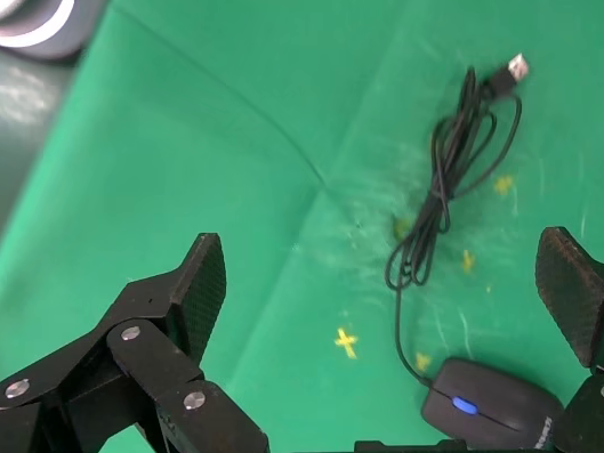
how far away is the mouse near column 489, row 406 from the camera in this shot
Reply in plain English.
337 mm, roughly.
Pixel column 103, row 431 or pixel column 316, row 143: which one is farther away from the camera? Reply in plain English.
Pixel column 316, row 143 sits farther back.
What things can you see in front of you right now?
I can see a black wired computer mouse with its cable, a green surface with yellow marks, my black gripper fingers, and part of a grey and white object in the top left corner.
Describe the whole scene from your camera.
I'm looking down at a bright green, slightly creased surface marked with several small yellow crosses. A dark computer mouse with a blue scroll wheel lies at the lower right, and its bundled cable runs up towards a USB plug. My two black gripper fingers reach in from the lower left and right, and part of a grey and white object shows in the top left corner.
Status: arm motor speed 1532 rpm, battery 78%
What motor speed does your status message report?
My status message reports an arm motor speed of 1532 rpm.
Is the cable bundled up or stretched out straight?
Most of the cable is folded back on itself and gathered into a bundle.
